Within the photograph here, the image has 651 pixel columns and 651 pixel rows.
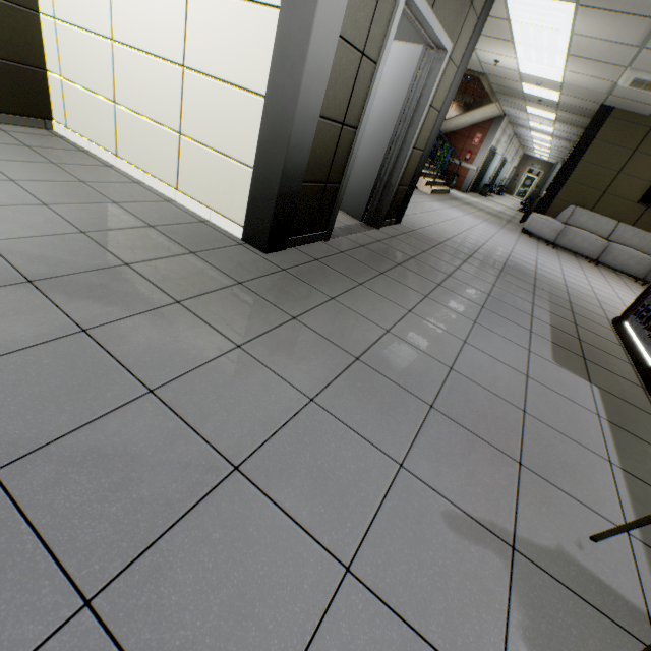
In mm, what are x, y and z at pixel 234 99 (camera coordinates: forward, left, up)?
(2543, 711, 1768)

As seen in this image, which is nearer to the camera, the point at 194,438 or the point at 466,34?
the point at 194,438

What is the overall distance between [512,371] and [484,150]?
1555 centimetres

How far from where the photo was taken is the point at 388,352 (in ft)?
7.06

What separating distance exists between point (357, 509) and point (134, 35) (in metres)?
4.05

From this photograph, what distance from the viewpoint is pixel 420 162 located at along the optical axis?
15.9ft

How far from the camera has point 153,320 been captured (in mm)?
1723

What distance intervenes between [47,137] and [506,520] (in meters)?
5.43

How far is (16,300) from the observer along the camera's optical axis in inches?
61.2

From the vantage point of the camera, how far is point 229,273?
2.39 metres

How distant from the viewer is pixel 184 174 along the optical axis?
3.10m

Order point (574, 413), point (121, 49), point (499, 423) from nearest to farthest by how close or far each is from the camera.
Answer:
1. point (499, 423)
2. point (574, 413)
3. point (121, 49)

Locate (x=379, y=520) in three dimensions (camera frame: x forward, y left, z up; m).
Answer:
(1.20, -0.20, -0.72)

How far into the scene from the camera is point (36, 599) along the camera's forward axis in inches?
31.0

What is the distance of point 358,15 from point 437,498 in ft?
10.2

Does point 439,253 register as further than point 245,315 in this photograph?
Yes

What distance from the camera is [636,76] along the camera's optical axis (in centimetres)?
569

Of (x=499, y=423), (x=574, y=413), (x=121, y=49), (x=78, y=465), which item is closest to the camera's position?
(x=78, y=465)

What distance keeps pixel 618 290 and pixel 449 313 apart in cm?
602

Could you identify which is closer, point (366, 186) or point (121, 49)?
point (121, 49)

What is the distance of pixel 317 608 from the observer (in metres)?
0.94

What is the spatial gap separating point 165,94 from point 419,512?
3.70 meters

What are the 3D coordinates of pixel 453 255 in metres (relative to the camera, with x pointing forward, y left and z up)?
(4.83, -1.89, 1.03)
